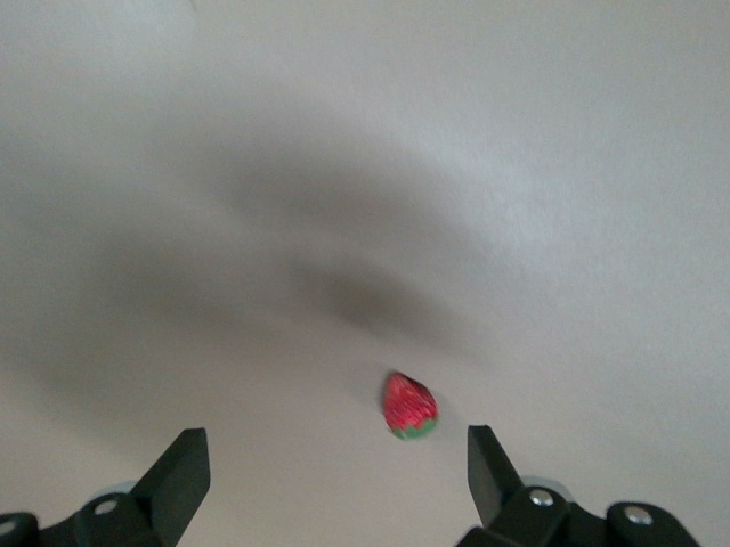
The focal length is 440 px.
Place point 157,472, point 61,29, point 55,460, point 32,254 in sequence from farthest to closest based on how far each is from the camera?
point 55,460 > point 32,254 > point 61,29 > point 157,472

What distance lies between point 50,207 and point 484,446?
0.953 ft

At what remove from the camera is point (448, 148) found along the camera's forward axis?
0.24 m

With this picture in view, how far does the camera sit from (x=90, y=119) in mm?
260

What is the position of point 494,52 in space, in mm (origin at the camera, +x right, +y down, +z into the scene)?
(65, -115, 227)

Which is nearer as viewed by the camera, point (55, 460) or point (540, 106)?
point (540, 106)

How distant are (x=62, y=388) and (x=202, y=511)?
13.0cm

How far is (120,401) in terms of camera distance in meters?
0.30

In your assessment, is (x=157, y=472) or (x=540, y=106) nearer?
(x=157, y=472)

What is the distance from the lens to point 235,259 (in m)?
0.27

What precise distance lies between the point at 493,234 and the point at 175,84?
20.0 cm

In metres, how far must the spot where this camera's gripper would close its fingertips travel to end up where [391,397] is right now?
0.10

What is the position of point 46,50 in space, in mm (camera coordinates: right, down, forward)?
(-188, -131, 255)

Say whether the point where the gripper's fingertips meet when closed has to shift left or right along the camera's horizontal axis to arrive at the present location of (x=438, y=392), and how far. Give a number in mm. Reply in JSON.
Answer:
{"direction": "right", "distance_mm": 54}

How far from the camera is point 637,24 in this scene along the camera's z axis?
21.6 cm

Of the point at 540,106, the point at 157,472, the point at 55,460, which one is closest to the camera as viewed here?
the point at 157,472

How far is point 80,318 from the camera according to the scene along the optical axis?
289 mm

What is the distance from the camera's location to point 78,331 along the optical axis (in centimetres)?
29.1

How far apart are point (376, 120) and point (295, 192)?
6.1 centimetres

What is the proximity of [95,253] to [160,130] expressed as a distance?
9.0 cm

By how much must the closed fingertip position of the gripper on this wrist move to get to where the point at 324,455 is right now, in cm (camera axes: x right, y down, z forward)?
(-1.8, 5.8, 12.4)

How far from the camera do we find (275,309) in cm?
27.1

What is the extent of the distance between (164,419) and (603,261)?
292mm

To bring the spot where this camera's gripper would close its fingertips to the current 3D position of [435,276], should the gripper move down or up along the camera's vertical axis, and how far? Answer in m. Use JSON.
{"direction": "up", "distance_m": 0.059}

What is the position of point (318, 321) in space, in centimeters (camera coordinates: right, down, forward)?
(-3.0, 2.8, 26.9)

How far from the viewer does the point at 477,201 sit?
0.797 ft

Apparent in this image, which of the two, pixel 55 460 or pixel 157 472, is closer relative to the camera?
pixel 157 472
